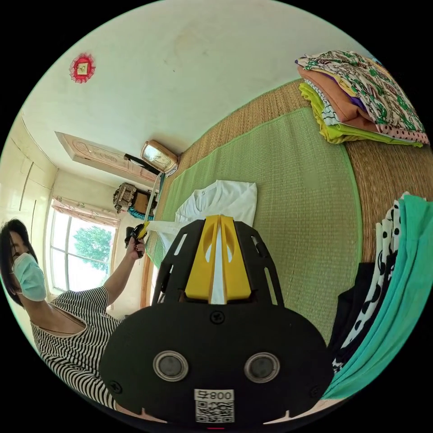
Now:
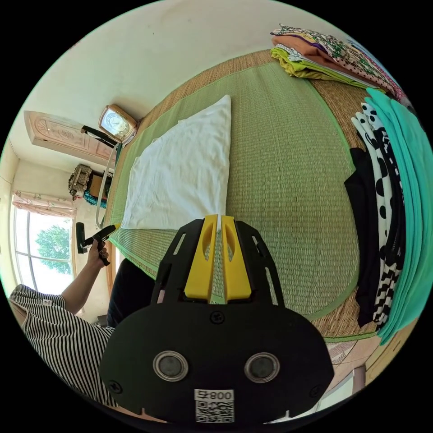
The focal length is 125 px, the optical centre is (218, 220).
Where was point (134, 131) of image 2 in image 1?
[176, 165]
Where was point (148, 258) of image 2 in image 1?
hidden
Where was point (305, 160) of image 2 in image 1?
[313, 263]
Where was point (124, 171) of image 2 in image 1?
[169, 205]
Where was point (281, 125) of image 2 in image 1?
[304, 220]
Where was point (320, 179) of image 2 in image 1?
[319, 281]
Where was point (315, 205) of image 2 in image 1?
[309, 300]
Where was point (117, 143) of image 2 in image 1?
[160, 172]
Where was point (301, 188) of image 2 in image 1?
[303, 286]
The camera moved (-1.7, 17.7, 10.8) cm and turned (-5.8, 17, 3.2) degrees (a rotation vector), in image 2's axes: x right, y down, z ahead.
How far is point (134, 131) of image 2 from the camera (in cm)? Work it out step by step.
In image 1: (176, 165)
Lens distortion: too large to triangulate
Depth by eye ~ 80.9 cm
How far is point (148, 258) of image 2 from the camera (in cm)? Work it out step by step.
In image 1: hidden, so can't triangulate
Depth by eye ~ 40.3 cm
